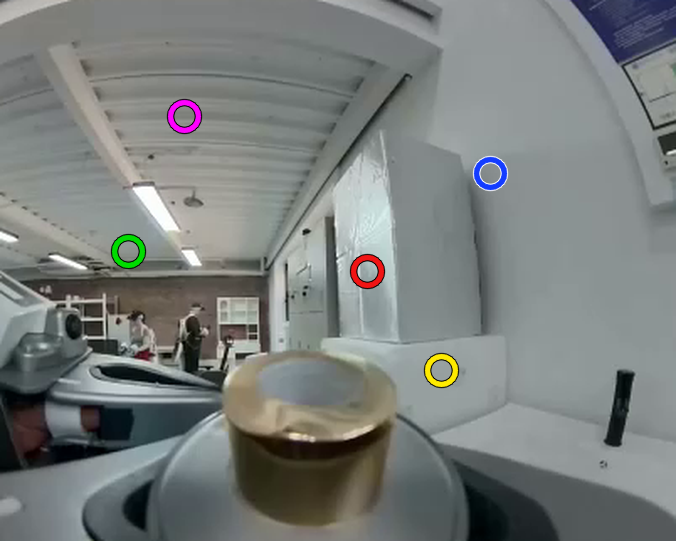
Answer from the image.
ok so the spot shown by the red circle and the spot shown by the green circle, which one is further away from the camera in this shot spot shown by the green circle
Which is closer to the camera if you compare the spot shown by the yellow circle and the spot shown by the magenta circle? spot shown by the yellow circle
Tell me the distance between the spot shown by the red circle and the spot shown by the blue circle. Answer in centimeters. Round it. 59
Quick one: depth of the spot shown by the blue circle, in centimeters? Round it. 87
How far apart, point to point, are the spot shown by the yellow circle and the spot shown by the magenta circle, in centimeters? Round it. 224
